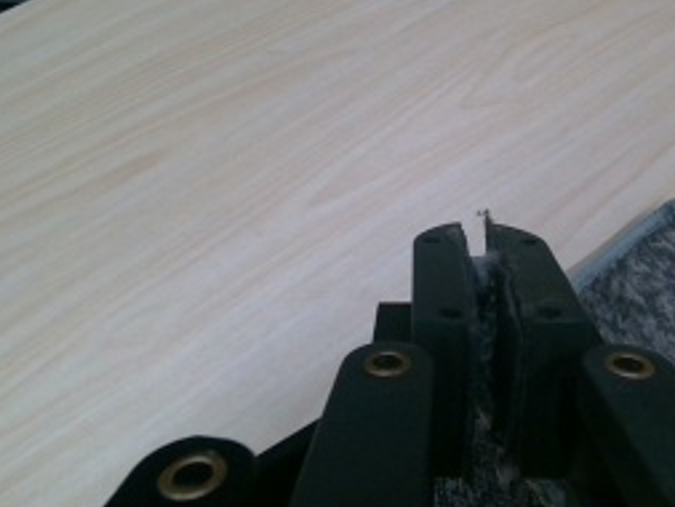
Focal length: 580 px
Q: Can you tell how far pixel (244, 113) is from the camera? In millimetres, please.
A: Roughly 243 millimetres.
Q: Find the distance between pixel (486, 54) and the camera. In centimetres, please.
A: Roughly 23.8 centimetres.
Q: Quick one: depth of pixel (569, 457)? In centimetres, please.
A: Roughly 7.7 centimetres.
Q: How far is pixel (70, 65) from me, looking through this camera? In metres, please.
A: Roughly 0.266 metres.
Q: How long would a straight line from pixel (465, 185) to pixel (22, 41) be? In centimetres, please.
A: Roughly 20.8 centimetres.
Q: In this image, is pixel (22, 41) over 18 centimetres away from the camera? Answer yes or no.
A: Yes.
